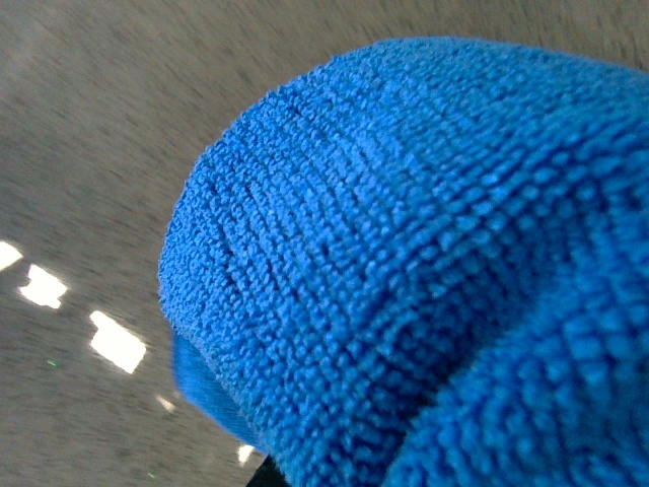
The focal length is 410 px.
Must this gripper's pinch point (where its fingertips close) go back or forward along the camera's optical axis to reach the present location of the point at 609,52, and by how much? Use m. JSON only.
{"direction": "forward", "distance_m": 0.049}

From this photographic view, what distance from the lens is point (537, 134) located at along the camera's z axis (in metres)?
0.058

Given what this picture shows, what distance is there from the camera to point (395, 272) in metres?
0.060

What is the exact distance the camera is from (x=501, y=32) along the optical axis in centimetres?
15.5

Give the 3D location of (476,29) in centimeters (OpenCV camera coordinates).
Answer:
(5.9, -8.6, 15.7)

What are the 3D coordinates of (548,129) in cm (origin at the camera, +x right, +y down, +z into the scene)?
(3.2, -1.7, 5.8)

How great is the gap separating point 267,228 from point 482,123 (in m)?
0.039

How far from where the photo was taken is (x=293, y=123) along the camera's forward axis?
0.077 meters

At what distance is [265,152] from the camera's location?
76 millimetres

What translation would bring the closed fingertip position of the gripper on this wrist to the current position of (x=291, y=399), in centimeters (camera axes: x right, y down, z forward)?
(-1.3, 0.1, -3.7)

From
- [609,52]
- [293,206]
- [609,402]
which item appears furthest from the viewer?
[609,52]

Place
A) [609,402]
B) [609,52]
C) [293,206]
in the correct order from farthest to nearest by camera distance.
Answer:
[609,52] → [293,206] → [609,402]

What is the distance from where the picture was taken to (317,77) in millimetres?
82

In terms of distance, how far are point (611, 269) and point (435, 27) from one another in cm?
14.2

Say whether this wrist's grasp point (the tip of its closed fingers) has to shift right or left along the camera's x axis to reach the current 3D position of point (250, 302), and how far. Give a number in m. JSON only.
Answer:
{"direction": "left", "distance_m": 0.021}

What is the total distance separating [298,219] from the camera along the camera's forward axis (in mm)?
68

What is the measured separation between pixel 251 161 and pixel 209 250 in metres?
0.019

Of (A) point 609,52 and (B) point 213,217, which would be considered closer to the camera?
(B) point 213,217

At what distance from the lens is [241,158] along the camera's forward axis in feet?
0.260

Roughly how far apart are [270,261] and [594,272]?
4.8 cm

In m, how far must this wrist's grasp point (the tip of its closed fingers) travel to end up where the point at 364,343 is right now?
0.040

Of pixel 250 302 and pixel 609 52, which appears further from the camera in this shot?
pixel 609 52

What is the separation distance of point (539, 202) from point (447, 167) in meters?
0.014

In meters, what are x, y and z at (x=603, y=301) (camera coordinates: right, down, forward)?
(0.034, 0.007, 0.049)

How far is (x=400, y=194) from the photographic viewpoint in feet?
0.201
